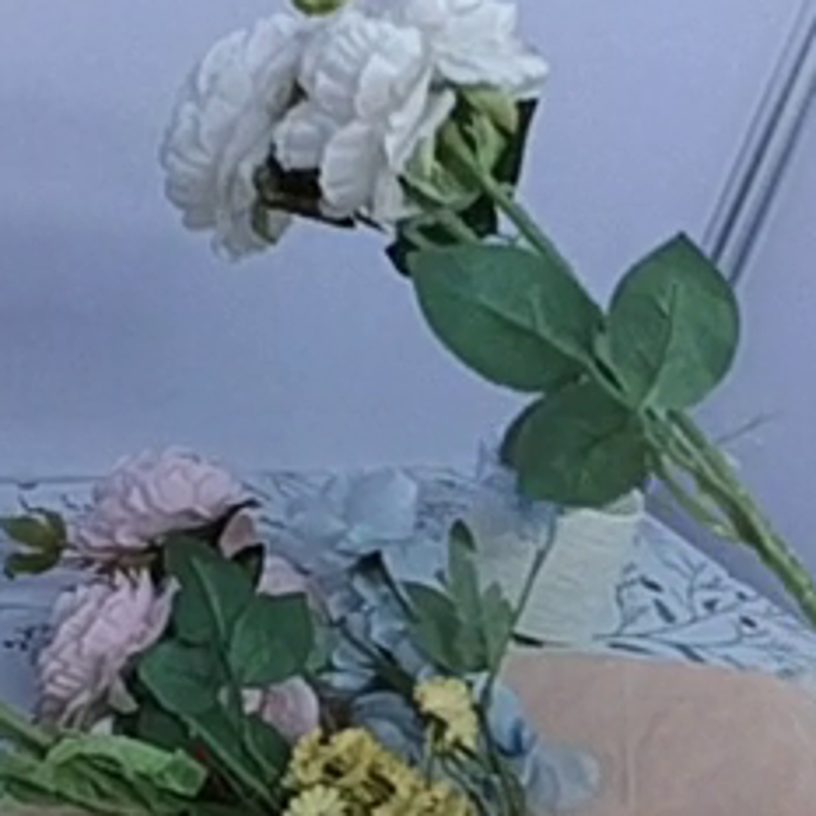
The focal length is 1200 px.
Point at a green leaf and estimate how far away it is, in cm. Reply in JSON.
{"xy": [513, 316], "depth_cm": 29.2}
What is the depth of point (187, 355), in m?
0.660
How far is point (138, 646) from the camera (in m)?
0.429
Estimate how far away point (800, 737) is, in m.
0.597
